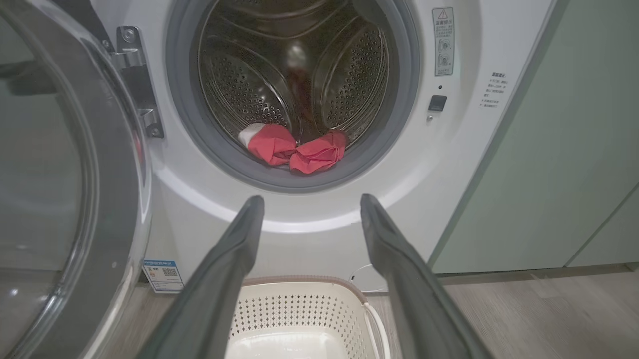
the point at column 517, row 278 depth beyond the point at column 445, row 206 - 28 cm
